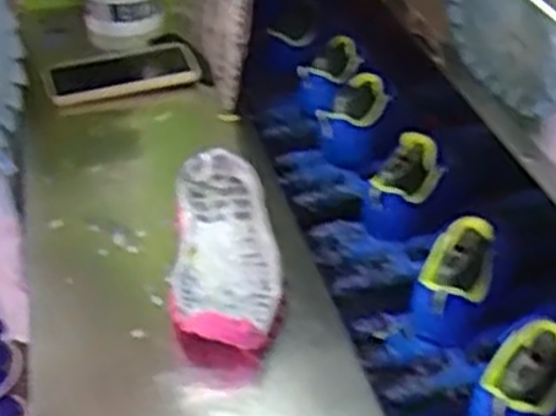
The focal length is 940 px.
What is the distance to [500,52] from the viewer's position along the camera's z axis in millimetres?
1323

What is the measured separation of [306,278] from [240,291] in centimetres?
5.9

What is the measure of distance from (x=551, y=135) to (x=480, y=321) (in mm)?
460

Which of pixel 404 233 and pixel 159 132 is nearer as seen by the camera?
pixel 404 233

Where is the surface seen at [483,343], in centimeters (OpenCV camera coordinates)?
(17.6, 11.6, 80.1)

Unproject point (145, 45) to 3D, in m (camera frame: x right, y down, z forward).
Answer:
(-0.186, -0.227, 1.317)

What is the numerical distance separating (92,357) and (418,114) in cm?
47.7

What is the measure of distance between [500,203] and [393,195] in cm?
11.8

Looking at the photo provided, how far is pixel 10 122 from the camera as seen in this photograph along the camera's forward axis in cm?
108.7

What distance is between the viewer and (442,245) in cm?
81.5

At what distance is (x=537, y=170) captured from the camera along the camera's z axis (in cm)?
110.8

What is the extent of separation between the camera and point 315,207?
101.9 cm

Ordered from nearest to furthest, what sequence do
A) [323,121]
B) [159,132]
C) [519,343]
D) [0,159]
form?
1. [519,343]
2. [0,159]
3. [323,121]
4. [159,132]

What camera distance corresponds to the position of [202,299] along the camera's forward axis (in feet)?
2.542

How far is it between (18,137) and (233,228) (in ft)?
1.156

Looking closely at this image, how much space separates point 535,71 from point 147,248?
20.49 inches

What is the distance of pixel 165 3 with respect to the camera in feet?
4.364

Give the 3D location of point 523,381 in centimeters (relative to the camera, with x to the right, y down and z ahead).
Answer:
(17.8, 12.6, 67.7)

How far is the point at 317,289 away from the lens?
2.636 feet

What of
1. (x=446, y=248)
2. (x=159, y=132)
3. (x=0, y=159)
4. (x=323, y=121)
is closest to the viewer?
(x=446, y=248)

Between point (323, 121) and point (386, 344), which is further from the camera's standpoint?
point (323, 121)

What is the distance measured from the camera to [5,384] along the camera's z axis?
25.91 inches
